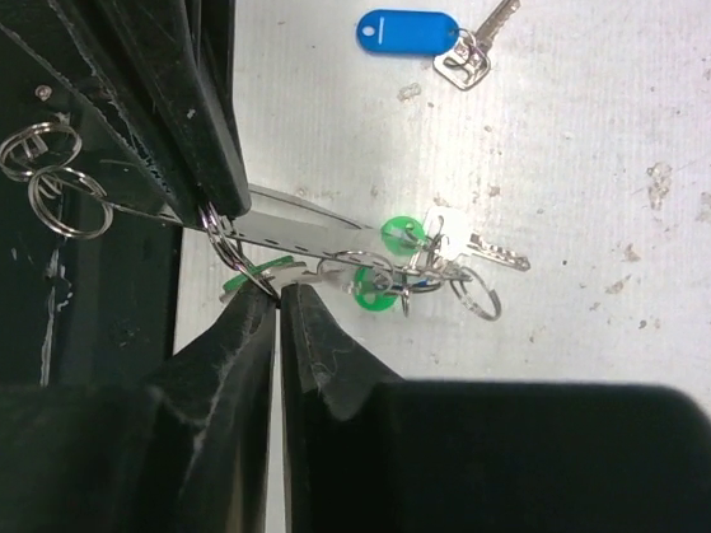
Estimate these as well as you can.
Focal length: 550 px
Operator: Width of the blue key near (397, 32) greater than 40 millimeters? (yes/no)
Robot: No.
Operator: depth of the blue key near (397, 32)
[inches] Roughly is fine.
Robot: It's about 11 inches away.
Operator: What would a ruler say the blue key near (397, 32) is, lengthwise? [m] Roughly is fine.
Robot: 0.05 meters, roughly.
